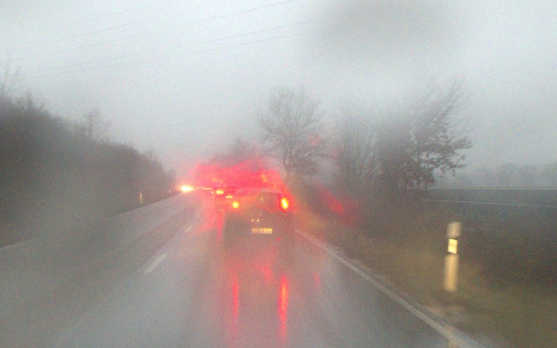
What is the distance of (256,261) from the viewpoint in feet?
58.0

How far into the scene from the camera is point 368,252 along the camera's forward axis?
700 inches

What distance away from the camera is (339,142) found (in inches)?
1895

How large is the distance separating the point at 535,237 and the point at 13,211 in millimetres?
22599

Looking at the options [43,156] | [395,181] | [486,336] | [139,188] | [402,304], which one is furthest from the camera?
[139,188]

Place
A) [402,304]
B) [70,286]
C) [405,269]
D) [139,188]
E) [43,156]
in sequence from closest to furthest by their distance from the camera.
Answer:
[402,304]
[70,286]
[405,269]
[43,156]
[139,188]

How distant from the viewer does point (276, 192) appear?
17876mm

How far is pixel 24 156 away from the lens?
40.6m

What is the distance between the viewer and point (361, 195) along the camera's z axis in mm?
43103

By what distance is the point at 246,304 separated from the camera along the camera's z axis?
17.6m

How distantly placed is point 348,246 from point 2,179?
68.4ft

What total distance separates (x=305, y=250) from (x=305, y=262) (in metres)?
0.28

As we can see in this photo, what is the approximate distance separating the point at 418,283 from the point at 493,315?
3.24 metres

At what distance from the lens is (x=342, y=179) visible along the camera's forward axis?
159 feet

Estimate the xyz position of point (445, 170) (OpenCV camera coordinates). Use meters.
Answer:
(7.10, -0.13, 34.05)

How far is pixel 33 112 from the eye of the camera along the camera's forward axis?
44.9 metres

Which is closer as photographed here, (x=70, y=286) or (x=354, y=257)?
(x=70, y=286)

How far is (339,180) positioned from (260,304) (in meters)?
31.6

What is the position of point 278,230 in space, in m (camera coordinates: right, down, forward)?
(0.00, 1.21, 17.74)

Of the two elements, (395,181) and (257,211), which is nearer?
(257,211)

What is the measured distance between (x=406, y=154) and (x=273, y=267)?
17.2m

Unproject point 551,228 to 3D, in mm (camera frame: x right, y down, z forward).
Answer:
(5568, 1066, 16344)

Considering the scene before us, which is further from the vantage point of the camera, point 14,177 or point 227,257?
point 14,177
